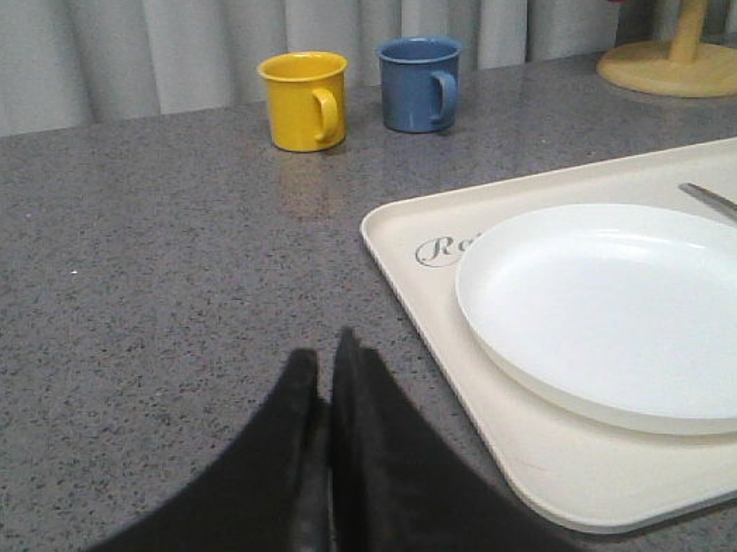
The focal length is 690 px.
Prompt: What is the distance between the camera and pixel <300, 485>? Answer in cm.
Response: 7.8

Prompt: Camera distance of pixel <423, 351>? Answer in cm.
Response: 36.8

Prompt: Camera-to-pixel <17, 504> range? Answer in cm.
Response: 29.5

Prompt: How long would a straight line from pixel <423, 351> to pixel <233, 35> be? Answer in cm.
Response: 45.6

